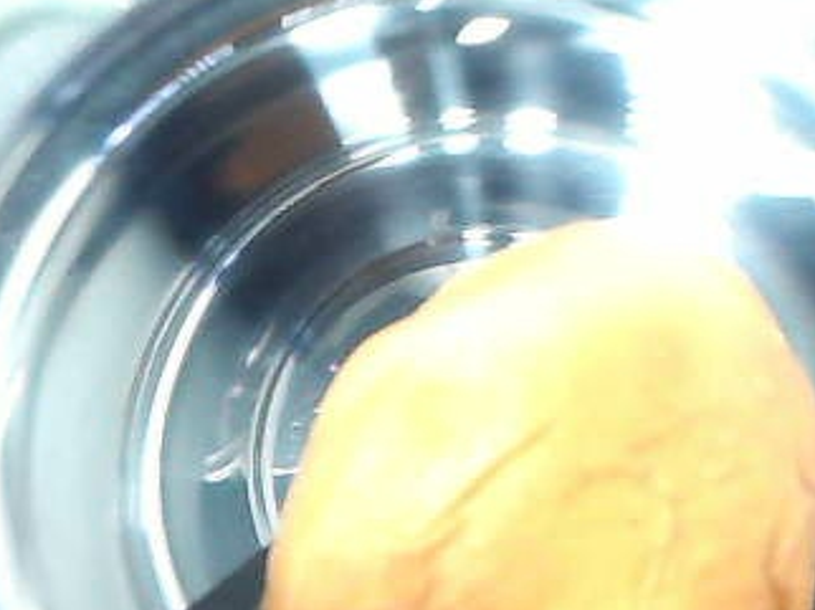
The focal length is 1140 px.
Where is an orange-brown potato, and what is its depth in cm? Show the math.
Location: (542, 585)
Opposite edges: (270, 558), (814, 574)
Size in the image = sqrt((814 - 270)^2 + (574 - 558)^2) = 544 px
Real size ≈ 4.5 cm
Depth = focal length * real size / size in the image = 1140 * 4.5 / 544 = 9.4 cm
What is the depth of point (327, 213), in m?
0.341
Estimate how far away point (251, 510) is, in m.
0.336
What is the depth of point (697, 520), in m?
0.090
